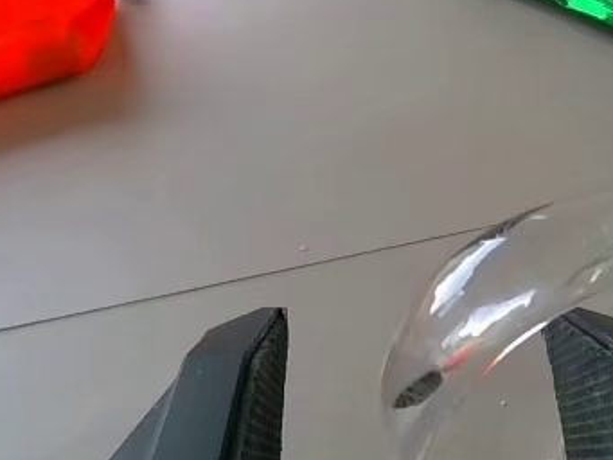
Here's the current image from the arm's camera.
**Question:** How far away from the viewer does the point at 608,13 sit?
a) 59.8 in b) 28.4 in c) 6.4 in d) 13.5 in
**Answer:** d)

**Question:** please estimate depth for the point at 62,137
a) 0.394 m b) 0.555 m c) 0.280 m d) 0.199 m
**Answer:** c)

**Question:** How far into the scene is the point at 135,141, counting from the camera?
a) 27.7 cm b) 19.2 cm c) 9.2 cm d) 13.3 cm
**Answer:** a)

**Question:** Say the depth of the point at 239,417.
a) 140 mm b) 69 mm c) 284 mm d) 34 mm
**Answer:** b)

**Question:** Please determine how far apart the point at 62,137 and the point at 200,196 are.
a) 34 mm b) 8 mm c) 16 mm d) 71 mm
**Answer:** d)

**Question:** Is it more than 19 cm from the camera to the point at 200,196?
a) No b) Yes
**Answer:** b)

